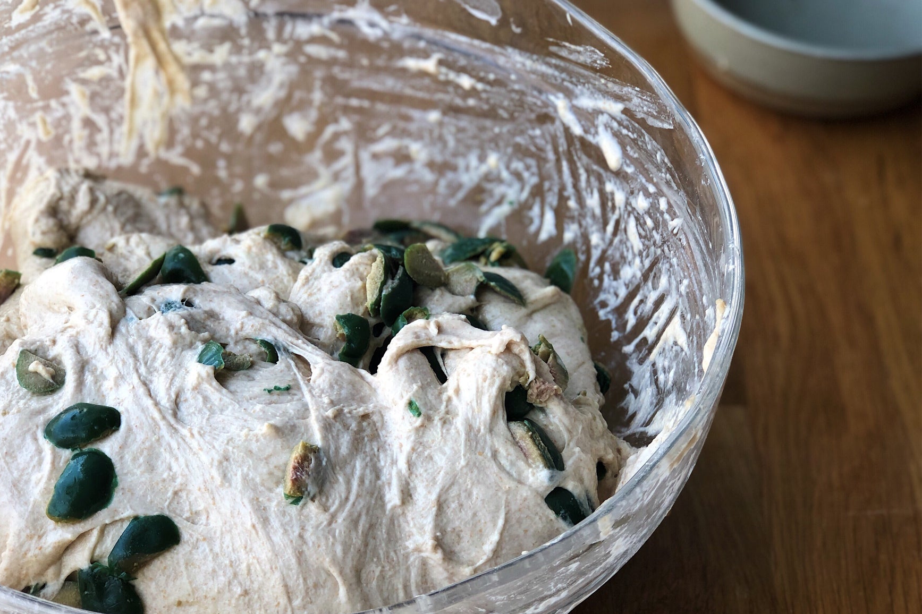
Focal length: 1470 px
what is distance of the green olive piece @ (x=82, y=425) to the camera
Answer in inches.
15.3
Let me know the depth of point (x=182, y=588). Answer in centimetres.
38.4
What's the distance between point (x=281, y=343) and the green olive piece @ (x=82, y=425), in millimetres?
61
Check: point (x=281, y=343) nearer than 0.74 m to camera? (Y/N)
Y
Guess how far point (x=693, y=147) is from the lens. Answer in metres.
0.438
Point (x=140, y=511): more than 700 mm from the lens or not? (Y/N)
N
